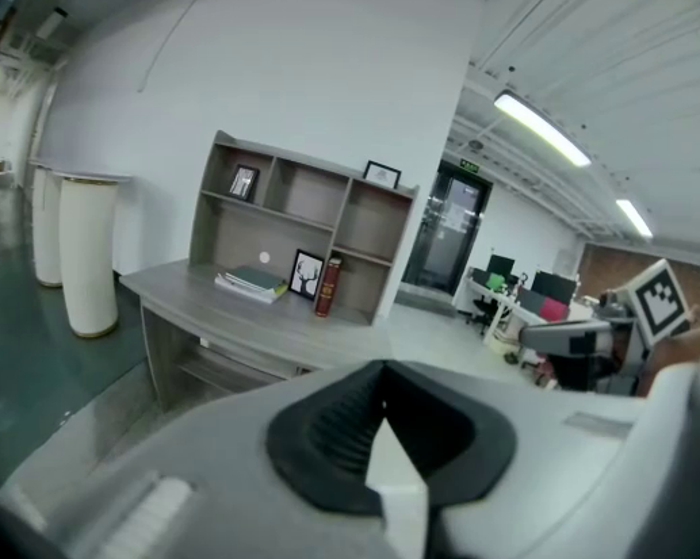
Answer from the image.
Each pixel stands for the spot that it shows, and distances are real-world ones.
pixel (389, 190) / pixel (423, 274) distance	334.4 centimetres.
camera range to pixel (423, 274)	380.7 centimetres.
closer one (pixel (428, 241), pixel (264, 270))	Pixel (264, 270).
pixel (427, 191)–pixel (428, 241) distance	303.7 centimetres.
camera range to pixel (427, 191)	83.5 centimetres.
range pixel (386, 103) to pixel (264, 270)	97.5 centimetres.
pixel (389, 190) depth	72.5 centimetres.
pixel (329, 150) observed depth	80.5 centimetres.
